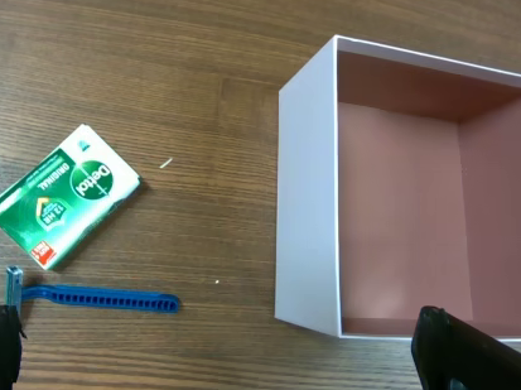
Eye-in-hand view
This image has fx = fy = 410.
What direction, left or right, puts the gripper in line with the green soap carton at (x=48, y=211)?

Pretty sure it's left.

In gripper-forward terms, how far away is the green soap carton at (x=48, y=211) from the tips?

Still 157 mm.

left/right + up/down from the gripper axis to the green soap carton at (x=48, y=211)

Go 109 mm to the left and 61 mm down.

